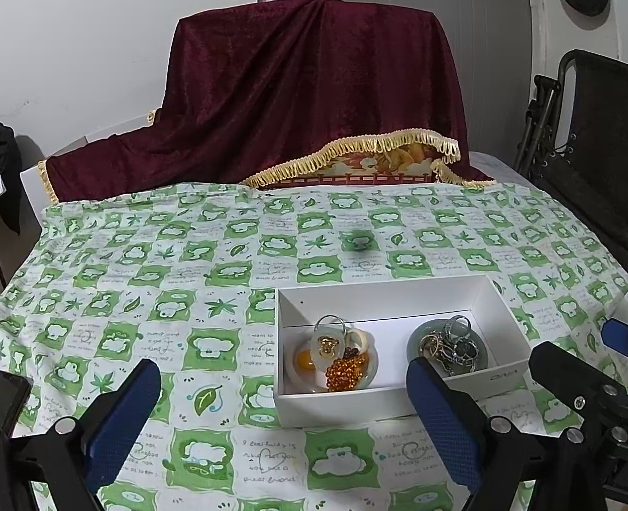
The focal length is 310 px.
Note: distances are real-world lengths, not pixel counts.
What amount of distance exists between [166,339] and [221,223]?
19.8 cm

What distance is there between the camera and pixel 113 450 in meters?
0.06

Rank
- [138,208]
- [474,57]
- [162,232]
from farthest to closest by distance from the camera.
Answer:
[474,57]
[138,208]
[162,232]

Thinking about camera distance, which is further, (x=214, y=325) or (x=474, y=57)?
(x=474, y=57)

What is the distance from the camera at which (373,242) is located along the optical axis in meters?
0.35

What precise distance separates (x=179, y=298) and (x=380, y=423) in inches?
8.42

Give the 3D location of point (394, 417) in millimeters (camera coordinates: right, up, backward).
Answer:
(58, -109, -184)

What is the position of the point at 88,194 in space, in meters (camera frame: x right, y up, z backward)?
(-0.374, 0.110, -0.407)

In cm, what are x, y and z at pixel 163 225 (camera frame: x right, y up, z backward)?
(-21.2, 4.5, -39.6)

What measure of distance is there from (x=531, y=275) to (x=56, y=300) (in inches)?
22.57

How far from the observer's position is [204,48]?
0.35 metres

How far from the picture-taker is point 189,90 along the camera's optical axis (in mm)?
365

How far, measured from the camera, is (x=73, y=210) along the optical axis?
405mm

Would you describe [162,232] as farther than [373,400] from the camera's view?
Yes

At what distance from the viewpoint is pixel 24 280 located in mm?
297

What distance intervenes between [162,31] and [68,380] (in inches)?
29.57

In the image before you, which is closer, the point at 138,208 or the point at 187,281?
the point at 187,281

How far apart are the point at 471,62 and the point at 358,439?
2.921 ft

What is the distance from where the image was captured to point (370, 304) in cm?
24.7

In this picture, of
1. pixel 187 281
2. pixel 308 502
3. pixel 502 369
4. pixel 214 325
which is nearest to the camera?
pixel 308 502

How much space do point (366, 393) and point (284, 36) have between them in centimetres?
43.4

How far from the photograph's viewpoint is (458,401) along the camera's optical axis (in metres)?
0.08

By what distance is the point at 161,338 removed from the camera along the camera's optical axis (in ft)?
0.77
